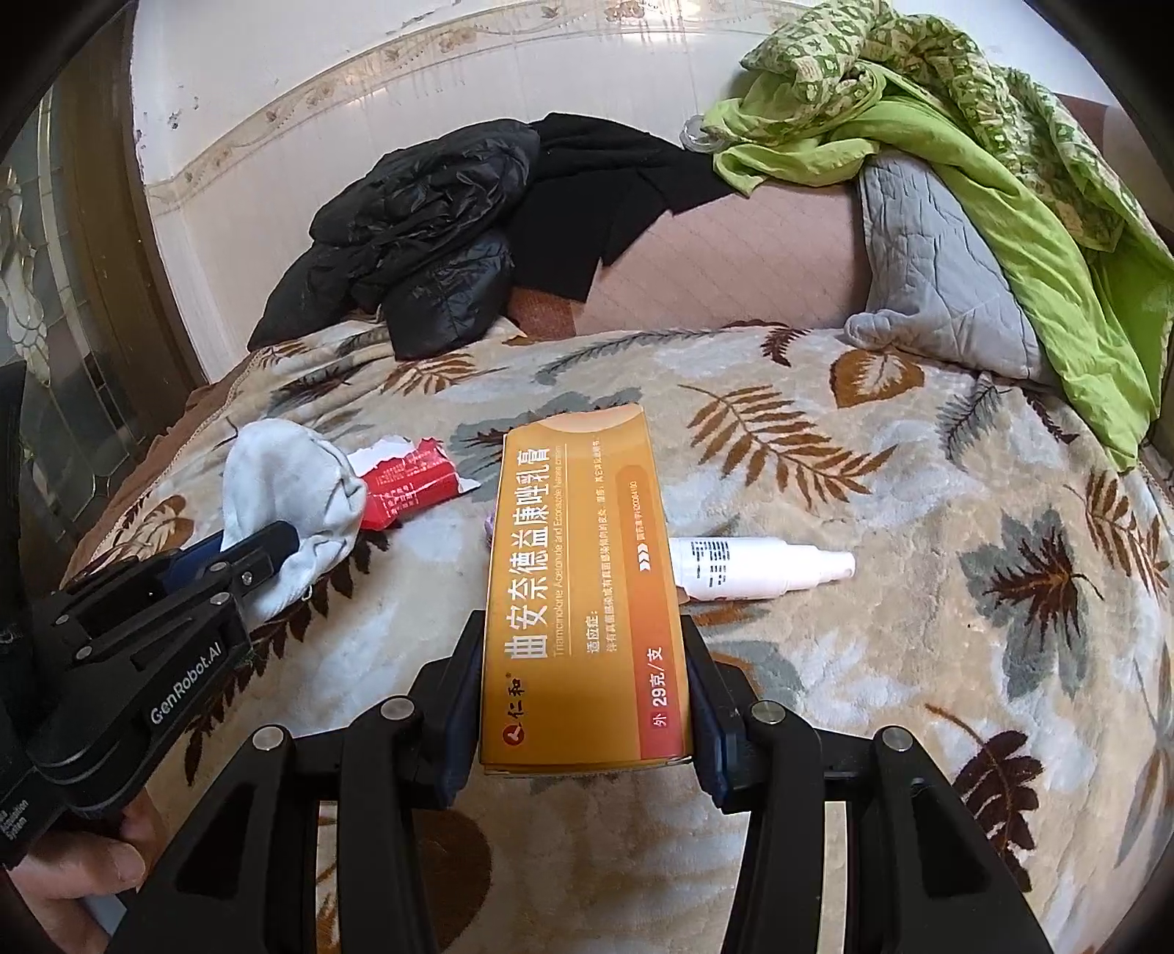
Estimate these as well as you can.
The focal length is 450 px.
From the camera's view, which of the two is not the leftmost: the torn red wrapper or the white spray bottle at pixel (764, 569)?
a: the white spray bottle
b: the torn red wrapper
a: the white spray bottle
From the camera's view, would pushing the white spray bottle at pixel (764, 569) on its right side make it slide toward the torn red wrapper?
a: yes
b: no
a: yes
